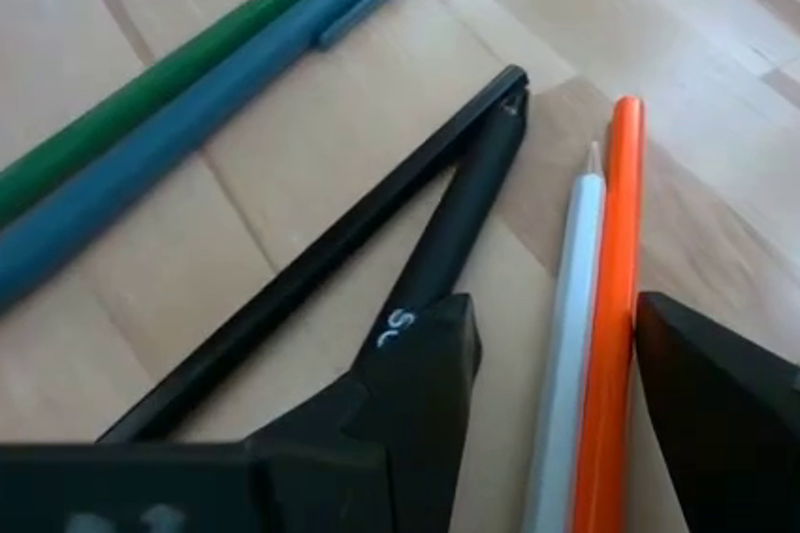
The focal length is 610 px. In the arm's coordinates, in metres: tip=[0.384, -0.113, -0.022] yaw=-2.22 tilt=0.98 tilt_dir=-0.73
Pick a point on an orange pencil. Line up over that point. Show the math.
Orange pencil: pixel (603, 323)
Going straight down, the gripper lands at: (547, 321)
Error right in the image ≈ 0.005 m
Error up in the image ≈ -0.008 m
Image right, in the arm's axes = (cos(yaw), sin(yaw)) = (cos(-2.22), sin(-2.22)) = (-0.605, -0.797)
Image up, in the arm's axes = (-sin(yaw), cos(yaw)) = (0.797, -0.605)
Move = error right * image right + error up * image up = 0.005 * (-0.605, -0.797) + (-0.008) * (0.797, -0.605) = (-0.009, 0.001) m
New position = tip + move = (0.384, -0.113) + (-0.009, 0.001) = (0.375, -0.112) m
Length of the move = sqrt((-0.009)^2 + 0.001^2) = 0.009 m
Already lined up (within 0.02 m)? 0.009 < 0.02, so yes
